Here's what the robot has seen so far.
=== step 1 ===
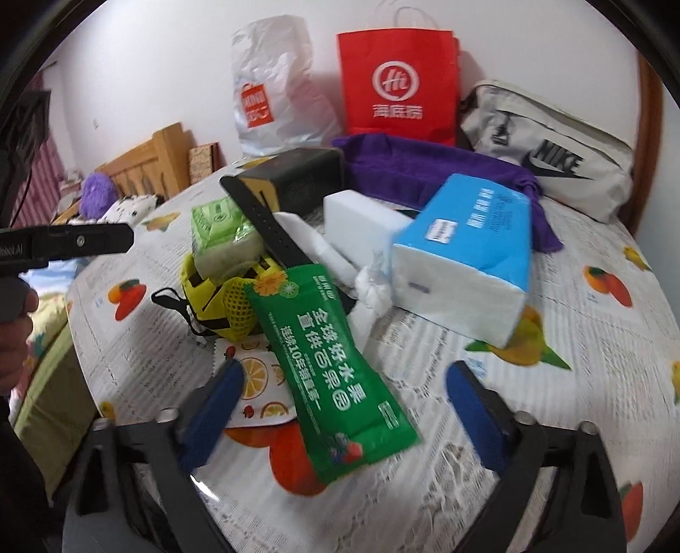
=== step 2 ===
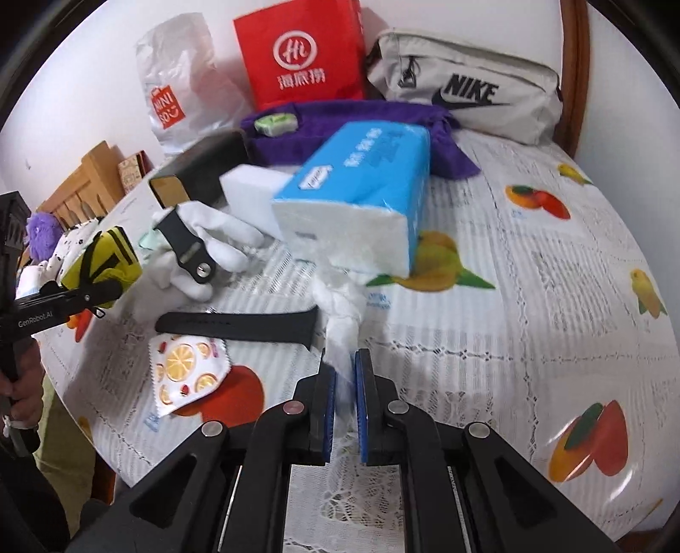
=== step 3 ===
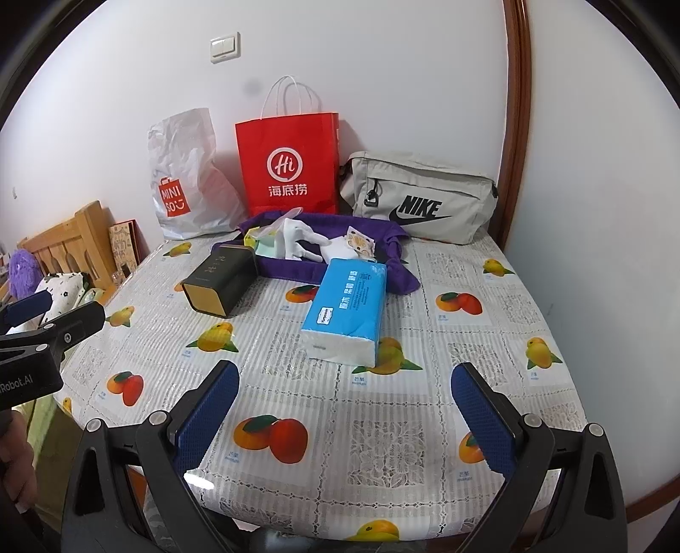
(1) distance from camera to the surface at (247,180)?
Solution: 58.1 centimetres
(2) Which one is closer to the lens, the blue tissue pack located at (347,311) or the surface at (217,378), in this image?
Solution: The surface at (217,378)
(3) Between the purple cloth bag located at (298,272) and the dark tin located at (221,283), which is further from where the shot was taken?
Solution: The purple cloth bag
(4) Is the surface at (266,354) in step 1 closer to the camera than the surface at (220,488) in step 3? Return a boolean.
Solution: True
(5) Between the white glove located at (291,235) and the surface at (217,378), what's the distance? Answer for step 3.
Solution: 40.9 centimetres
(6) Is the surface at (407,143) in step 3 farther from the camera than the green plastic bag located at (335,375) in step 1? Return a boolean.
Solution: True
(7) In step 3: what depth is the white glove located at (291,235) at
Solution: 47.1 centimetres
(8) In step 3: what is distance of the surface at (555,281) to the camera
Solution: 48.6 centimetres
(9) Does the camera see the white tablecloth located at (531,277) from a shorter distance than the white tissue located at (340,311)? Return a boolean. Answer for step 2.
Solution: False
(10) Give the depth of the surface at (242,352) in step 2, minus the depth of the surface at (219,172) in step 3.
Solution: -39.7 centimetres
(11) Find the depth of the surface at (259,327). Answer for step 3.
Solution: 37.6 centimetres
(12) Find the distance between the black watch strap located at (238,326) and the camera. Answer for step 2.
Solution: 16.3 centimetres
